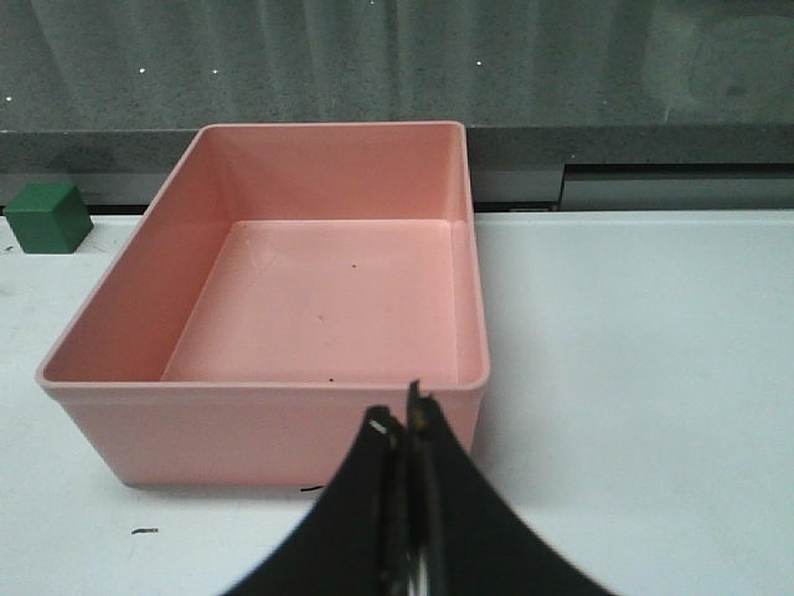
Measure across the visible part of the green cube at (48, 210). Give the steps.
True size ≈ 6.5 cm
Edges: (48, 184), (48, 252)
Size in pixels = 252 − 184 = 68 px
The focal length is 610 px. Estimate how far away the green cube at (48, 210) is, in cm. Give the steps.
Depth = focal length × true size / size in pixels = 610 × 6.5 / 68 = 58.3 cm
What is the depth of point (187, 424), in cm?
33.3
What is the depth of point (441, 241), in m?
0.57
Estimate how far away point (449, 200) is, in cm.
57.9
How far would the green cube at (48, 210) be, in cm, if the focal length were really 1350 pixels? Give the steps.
Depth = focal length × true size / size in pixels = 1350 × 6.5 / 68 = 129.0 cm
